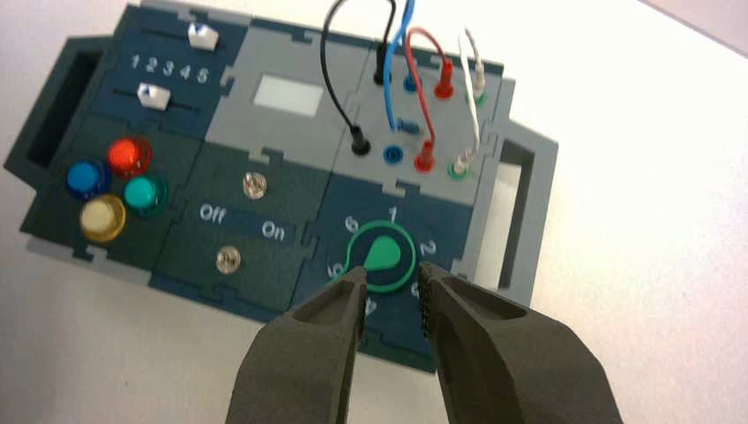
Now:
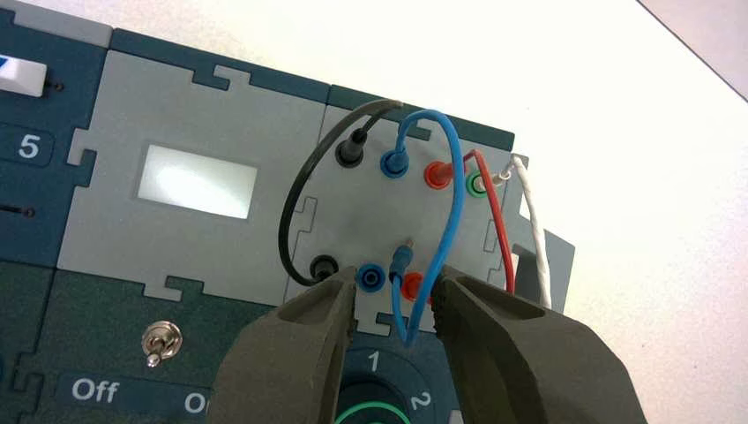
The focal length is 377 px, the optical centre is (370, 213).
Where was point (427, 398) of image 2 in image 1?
[433, 247]
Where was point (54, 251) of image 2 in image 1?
[204, 131]
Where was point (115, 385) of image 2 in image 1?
[224, 210]
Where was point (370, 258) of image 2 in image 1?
[394, 141]
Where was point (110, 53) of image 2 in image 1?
[250, 28]
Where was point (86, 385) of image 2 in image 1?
[207, 208]
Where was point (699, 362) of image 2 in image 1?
out of view
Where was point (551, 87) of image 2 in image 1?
[567, 66]
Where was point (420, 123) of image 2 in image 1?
[432, 58]
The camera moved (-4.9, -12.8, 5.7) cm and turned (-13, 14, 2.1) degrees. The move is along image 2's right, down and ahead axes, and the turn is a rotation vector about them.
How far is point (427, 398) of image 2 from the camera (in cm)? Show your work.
Match in image 1: (433, 247)
Lens distortion: small
Without the rotation = (433, 247) rotated by (13, -14, -2.1) degrees = (340, 160)
Disparity in y = 160 − 398 = -238 px
Pixels from centre = 160 − 213 = -53 px
Depth = (focal length × move down − pixels from centre × move ahead) ÷ disparity = (377 × (-12.8) − (-53) × 5.7) ÷ (-238) = (-4825.6 − (-302.1)) ÷ (-238) = -4523.5 ÷ (-238) = 19.0 cm
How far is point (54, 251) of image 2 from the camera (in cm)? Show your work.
Match in image 1: (204, 131)
Lens distortion: small
Without the rotation = (204, 131) rotated by (13, -14, -2.1) degrees = (50, 22)
Disparity in y = 22 − 251 = -229 px
Pixels from centre = 22 − 213 = -191 px
Depth = (focal length × move down − pixels from centre × move ahead) ÷ disparity = (377 × (-12.8) − (-191) × 5.7) ÷ (-229) = (-4825.6 − (-1088.7)) ÷ (-229) = -3736.9 ÷ (-229) = 16.3 cm
